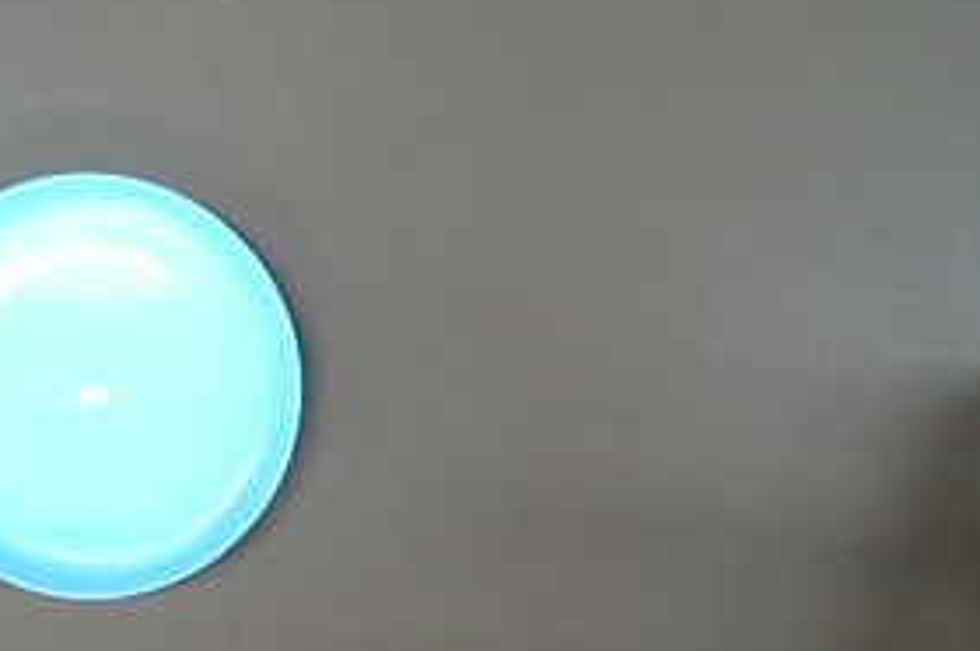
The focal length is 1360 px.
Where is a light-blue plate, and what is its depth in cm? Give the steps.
Position in the image: (89, 372)
Edge pixels: (89, 176), (89, 596)
Size in the image = 596 - 176 = 420 px
Actual size: about 18.5 cm
Distance = focal length * actual size / size in the image = 1360 * 18.5 / 420 = 59.9 cm
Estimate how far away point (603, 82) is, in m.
0.599
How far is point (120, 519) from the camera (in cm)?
61.3
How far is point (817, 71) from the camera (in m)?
0.599
